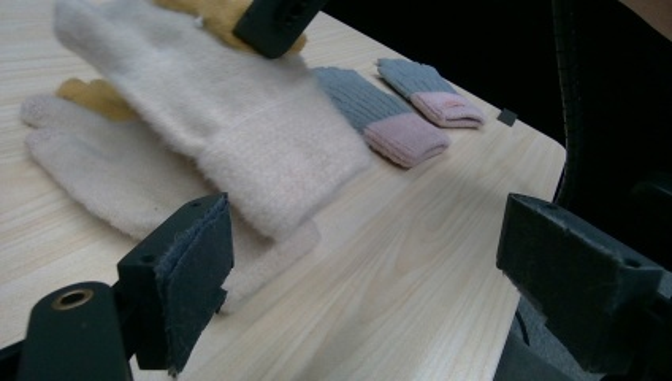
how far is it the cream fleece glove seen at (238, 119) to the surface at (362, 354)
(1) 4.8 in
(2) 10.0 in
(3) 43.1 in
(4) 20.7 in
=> (1) 4.8 in
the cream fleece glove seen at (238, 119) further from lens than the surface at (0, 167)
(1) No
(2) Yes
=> (1) No
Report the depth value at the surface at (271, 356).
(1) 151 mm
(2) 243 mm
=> (1) 151 mm
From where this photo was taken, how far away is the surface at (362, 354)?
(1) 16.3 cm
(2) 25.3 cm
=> (1) 16.3 cm
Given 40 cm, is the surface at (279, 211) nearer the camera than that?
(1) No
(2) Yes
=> (2) Yes
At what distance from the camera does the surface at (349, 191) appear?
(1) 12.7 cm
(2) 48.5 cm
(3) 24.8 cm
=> (3) 24.8 cm
